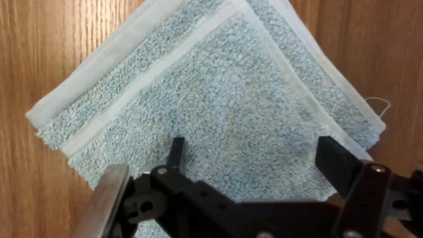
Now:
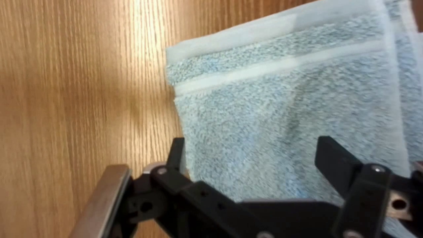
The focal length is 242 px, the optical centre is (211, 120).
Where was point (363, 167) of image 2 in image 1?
on the gripper
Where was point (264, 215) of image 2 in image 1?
on the gripper
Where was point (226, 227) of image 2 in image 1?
on the gripper
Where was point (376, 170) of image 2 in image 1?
on the gripper
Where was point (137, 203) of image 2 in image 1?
on the gripper
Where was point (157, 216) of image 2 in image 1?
on the gripper
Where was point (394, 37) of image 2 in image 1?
out of view
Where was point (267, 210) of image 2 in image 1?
on the gripper
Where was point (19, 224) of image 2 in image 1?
out of view
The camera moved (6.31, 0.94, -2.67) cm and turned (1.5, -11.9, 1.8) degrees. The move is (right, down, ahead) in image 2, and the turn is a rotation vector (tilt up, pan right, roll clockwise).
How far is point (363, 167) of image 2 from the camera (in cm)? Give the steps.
Match in image 1: it moves with the camera, so can't triangulate
Estimated depth ≈ 11.0 cm
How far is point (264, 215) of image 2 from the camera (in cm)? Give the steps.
Match in image 1: it moves with the camera, so can't triangulate
Estimated depth ≈ 8.7 cm
